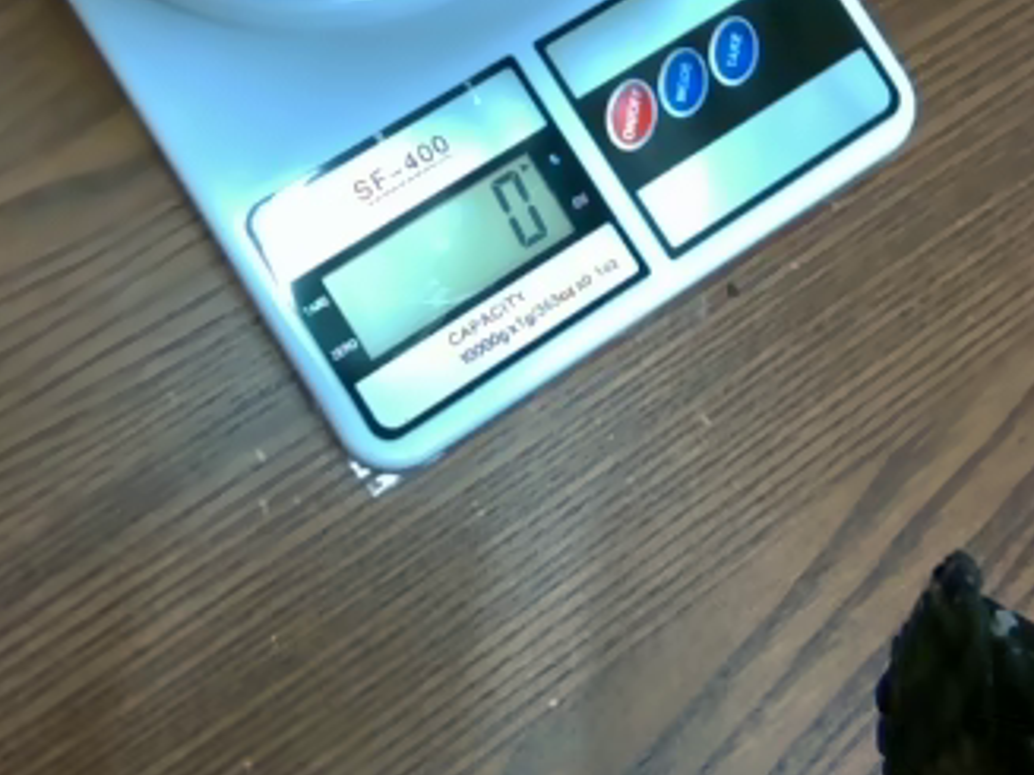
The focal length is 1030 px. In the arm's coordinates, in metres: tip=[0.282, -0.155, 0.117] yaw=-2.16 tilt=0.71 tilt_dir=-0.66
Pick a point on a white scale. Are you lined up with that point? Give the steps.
White scale: at (482, 143)
Going straight down, the gripper lands at: (387, 580)
Offset right in the image ≈ 0.018 m
Offset up in the image ≈ 0.089 m
Image right, in the arm's axes = (cos(yaw), sin(yaw)) = (cos(-2.16), sin(-2.16)) = (-0.556, -0.831)
Image up, in the arm's axes = (-sin(yaw), cos(yaw)) = (0.831, -0.556)
Move = offset right × image right + offset up × image up = 0.018 × (-0.556, -0.831) + 0.089 × (0.831, -0.556) = (0.064, -0.064) m
Goal = tip + move = (0.282, -0.155) + (0.064, -0.064) = (0.346, -0.219) m
Distance to move = √(0.064² + (-0.064)²) = 0.091 m
Lined up (within 0.02 m)? 0.091 ≥ 0.02, so no
